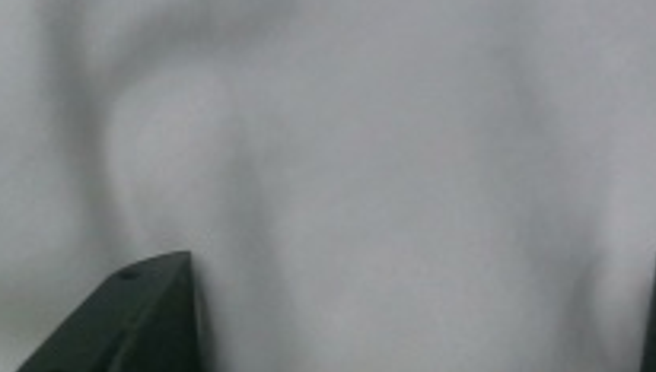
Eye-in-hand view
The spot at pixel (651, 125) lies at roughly 11.6 cm from the camera.
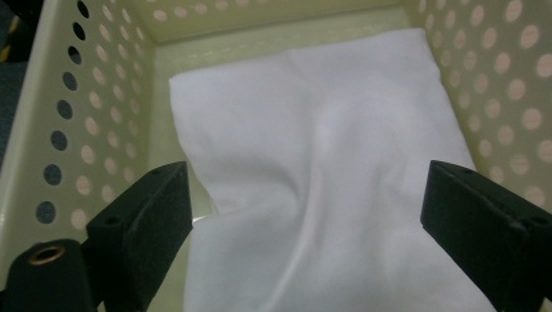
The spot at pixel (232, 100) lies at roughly 16.8 cm from the camera.
